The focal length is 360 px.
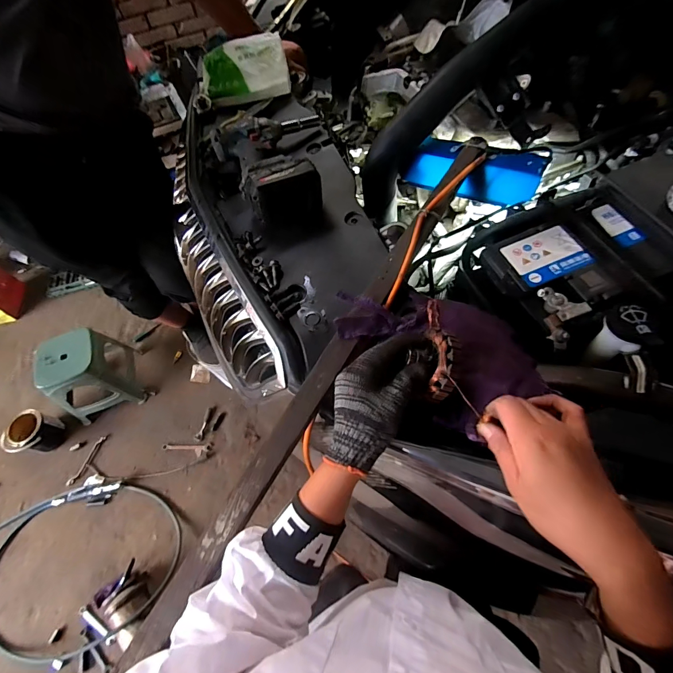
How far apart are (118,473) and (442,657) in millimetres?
1676

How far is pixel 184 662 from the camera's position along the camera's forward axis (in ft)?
0.859

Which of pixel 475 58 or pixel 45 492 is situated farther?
pixel 45 492

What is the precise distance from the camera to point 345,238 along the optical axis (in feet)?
1.887

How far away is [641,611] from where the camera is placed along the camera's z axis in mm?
239

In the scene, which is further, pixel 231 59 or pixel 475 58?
pixel 231 59

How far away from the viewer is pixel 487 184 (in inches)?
24.52

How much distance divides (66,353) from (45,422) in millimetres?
338

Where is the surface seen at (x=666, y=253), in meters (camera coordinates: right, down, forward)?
(0.428, -0.107, 0.469)

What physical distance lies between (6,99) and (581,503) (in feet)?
2.973

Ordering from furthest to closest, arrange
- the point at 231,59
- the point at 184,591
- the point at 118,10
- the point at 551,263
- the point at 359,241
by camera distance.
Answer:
the point at 118,10, the point at 231,59, the point at 359,241, the point at 551,263, the point at 184,591

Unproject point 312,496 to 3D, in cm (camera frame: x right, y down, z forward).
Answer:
(-2.3, 15.7, 35.5)

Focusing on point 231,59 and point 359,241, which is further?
point 231,59

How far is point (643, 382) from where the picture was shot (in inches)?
15.38

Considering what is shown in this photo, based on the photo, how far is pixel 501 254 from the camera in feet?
1.684

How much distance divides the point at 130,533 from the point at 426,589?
1470 mm

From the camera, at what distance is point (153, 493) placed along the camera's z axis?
149.5 cm

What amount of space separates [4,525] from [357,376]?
1.935 meters

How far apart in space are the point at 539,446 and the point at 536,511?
0.161 feet

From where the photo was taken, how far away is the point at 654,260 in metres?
0.470

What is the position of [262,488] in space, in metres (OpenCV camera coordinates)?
(-0.085, 0.173, 0.413)

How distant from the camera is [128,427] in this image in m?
1.661

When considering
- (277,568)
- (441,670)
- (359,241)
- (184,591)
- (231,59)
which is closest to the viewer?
(441,670)
